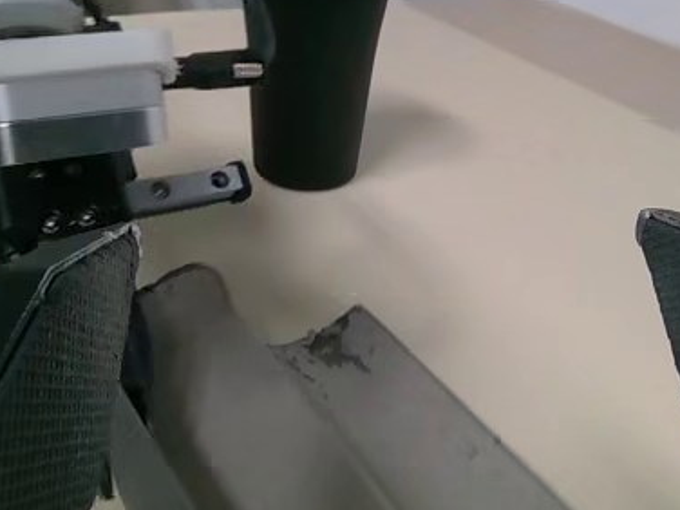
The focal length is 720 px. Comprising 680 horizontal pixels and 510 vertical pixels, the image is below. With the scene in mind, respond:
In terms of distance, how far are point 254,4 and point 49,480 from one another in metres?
0.195

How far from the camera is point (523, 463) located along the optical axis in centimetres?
24.2

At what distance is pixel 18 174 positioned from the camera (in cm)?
20.1

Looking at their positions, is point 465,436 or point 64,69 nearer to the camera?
point 64,69

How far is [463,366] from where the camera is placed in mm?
279

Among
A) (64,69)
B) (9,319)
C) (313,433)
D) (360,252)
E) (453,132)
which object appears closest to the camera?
(9,319)

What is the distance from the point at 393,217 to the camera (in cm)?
37.0

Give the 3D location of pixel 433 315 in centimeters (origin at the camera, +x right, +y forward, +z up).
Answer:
(3.9, 30.3, -2.5)

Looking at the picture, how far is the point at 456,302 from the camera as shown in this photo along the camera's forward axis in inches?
12.26

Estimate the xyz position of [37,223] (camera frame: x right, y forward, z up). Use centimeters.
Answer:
(-8.8, 20.5, 0.9)

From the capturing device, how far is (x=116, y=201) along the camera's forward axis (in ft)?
0.708

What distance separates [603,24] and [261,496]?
662 millimetres

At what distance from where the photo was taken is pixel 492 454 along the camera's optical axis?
0.244 metres

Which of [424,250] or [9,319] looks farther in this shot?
[424,250]

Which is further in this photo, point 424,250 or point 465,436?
point 424,250

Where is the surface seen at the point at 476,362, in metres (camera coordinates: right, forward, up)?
(0.053, 0.281, -0.041)

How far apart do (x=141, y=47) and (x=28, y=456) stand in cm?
13.6

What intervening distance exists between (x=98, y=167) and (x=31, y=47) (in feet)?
0.154

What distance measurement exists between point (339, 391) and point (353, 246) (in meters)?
0.098

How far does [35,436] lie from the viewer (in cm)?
6.7

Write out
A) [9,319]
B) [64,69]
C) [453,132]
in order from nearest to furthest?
[9,319] → [64,69] → [453,132]

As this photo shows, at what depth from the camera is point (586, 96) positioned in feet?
1.798
